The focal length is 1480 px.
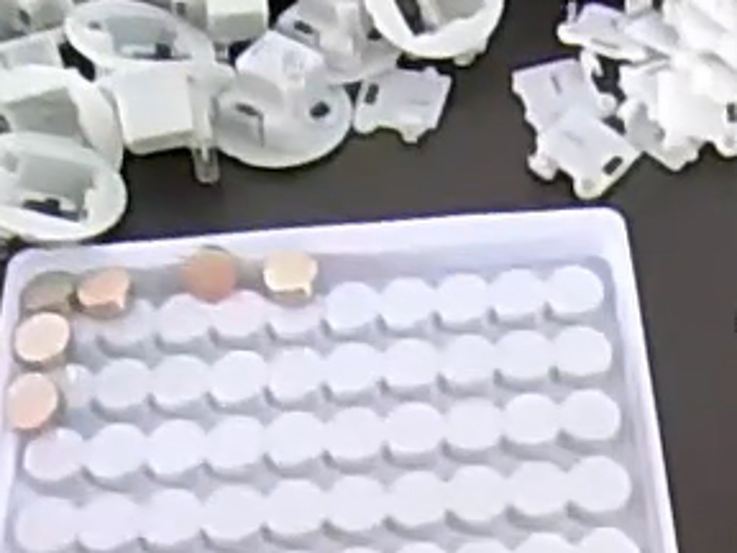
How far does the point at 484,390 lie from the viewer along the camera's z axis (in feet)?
0.976

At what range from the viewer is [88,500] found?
290mm

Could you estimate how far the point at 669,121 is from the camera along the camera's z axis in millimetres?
335

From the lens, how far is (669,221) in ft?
1.064

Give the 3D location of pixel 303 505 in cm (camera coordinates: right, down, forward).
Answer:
(-1.2, 4.4, 28.5)

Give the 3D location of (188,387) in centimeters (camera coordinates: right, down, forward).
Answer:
(-3.6, 2.2, 30.4)

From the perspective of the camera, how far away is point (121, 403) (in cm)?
30.3

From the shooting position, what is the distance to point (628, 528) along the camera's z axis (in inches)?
10.78

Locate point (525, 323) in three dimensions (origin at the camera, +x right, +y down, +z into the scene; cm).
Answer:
(3.3, 1.0, 30.6)

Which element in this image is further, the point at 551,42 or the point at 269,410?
the point at 551,42

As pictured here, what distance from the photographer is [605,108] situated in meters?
0.347

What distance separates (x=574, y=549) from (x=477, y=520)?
1.9cm

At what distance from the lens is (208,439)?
29.6 centimetres

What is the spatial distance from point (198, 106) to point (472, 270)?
76 mm

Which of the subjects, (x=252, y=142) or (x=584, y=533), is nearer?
(x=584, y=533)

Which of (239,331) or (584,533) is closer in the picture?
(584,533)

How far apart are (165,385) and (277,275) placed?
3.2 cm

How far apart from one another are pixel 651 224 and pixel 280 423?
0.094m

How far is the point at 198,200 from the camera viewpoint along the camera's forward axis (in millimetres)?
352

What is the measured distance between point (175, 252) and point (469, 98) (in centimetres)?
8.2

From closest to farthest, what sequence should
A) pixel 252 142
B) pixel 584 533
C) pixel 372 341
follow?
pixel 584 533 → pixel 372 341 → pixel 252 142

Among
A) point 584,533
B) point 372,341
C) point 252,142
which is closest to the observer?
point 584,533

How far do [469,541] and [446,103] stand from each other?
0.120 m
